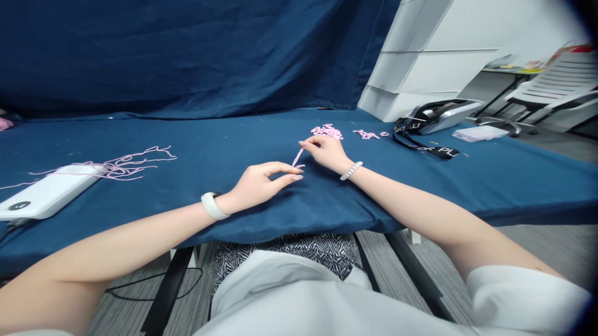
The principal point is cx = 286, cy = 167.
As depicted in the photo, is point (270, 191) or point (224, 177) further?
point (224, 177)

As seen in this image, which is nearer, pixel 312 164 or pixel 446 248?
pixel 446 248

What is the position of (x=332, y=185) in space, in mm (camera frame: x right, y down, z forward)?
(93, 49, 299)

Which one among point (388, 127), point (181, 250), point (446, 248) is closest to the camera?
point (446, 248)

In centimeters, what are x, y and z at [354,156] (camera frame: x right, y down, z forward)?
(18.3, -3.9, 40.1)

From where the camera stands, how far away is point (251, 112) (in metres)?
0.651

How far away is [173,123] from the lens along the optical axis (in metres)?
0.585

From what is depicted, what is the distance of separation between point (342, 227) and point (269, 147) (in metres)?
0.306

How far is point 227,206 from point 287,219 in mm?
99

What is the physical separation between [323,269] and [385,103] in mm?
703

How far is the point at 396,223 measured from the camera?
0.836 ft

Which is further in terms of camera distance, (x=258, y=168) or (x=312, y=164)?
(x=312, y=164)

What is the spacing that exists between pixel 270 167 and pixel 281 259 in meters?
0.285

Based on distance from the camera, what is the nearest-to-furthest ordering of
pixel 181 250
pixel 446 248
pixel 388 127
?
pixel 446 248 < pixel 181 250 < pixel 388 127

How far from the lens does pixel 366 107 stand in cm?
66.3

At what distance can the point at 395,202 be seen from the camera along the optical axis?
23.0cm

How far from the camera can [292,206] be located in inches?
10.23

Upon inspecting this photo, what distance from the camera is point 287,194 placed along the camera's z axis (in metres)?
0.281

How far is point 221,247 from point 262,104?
688 mm

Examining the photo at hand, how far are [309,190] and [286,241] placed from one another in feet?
0.693

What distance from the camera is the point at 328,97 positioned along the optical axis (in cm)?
66.0

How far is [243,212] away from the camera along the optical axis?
0.822 feet

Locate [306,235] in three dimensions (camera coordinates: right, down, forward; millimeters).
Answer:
(53, 252, 412)
